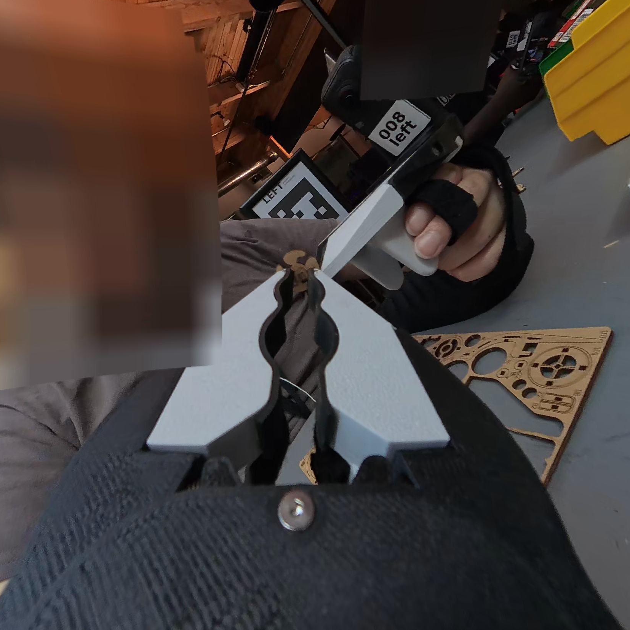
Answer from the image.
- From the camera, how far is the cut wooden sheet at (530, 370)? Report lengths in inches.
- around 7.4 inches
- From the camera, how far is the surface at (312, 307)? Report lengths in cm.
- around 13.2 centimeters
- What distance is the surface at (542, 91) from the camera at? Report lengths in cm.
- around 79.2 centimeters
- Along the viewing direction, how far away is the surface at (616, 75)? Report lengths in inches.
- around 11.0 inches
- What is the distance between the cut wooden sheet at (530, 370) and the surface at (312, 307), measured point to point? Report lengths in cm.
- around 14.4 centimeters
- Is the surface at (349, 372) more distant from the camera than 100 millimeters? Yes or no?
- no
